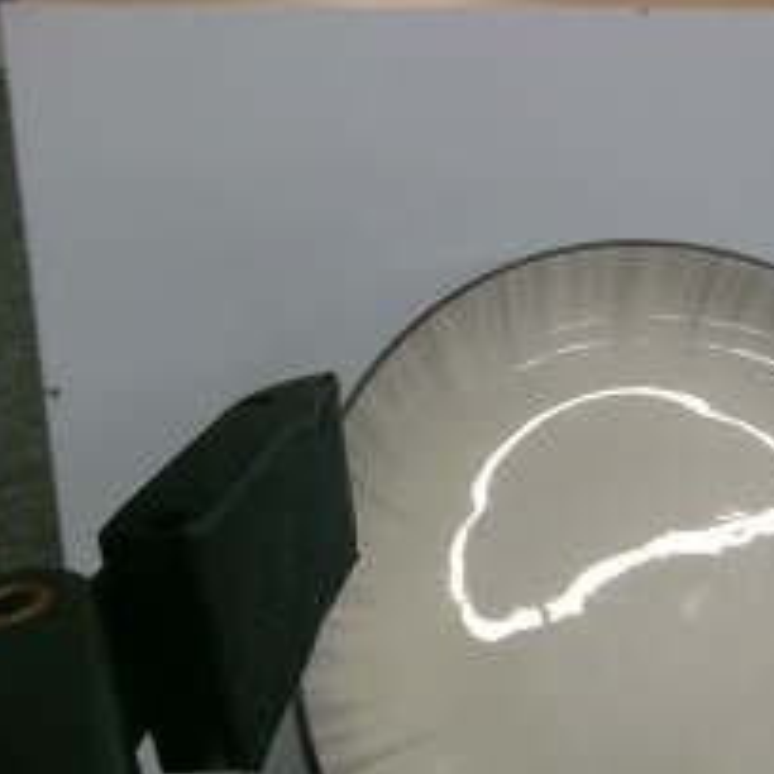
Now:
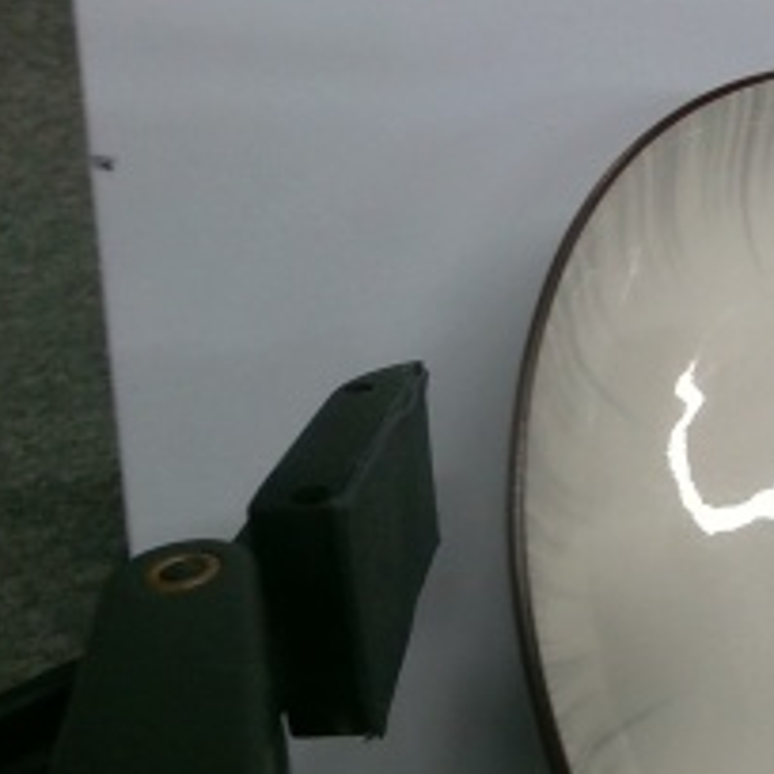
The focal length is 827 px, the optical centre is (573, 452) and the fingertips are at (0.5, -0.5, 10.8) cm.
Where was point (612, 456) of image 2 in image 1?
[395, 561]
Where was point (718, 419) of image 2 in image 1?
[501, 519]
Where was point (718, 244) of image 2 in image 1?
[494, 381]
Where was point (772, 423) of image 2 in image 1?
[554, 517]
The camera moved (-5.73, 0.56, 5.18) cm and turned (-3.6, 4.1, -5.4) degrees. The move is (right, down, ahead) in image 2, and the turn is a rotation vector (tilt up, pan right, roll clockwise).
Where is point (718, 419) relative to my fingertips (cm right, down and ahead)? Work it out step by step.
Same point in image 1: (501, 519)
Lens distortion: small
With the camera's turn undone = (501, 519) rotated by (3.6, -4.1, 5.4) degrees = (438, 457)
Shift in x = 438 − 718 = -280 px
Pixels from centre = 438 − 573 = -135 px
Depth = (focal length × move right − pixels from centre × move ahead) / shift = (827 × (-5.73) − (-135) × 5.18) / (-280) = (-4738.71 − (-699.3)) / (-280) = -4039.41 / (-280) = 14.4 cm
Right of the camera = (x − centre x) × depth / focal length = (718 − 573) × 14.4 / 827 = 2.5 cm
Down from the camera = (y − centre y) × depth / focal length = (419 − 452) × 14.4 / 827 = -0.6 cm
From the fingertips = (right, down, depth) − fingertips = (2.5, -0.6, 14.4) − (0.5, -0.5, 10.8) = (2.0, -0.1, 3.6) cm
Between the fingers? no
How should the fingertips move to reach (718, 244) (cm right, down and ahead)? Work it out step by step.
Same point in image 1: (494, 381)
Lens distortion: small
With the camera's turn undone = (494, 381) rotated by (3.6, -4.1, 5.4) degrees = (443, 317)
Shift in x = 443 − 718 = -275 px
Pixels from centre = 443 − 573 = -130 px
Depth = (focal length × move right − pixels from centre × move ahead) / shift = (827 × (-5.73) − (-130) × 5.18) / (-275) = (-4738.71 − (-673.4)) / (-275) = -4065.31 / (-275) = 14.8 cm
Right of the camera = (x − centre x) × depth / focal length = (718 − 573) × 14.8 / 827 = 2.6 cm
Down from the camera = (y − centre y) × depth / focal length = (244 − 452) × 14.8 / 827 = -3.7 cm
From the fingertips = (right, down, depth) − fingertips = (2.6, -3.7, 14.8) − (0.5, -0.5, 10.8) = (2.1, -3.2, 4.0) cm
Between the fingers? no
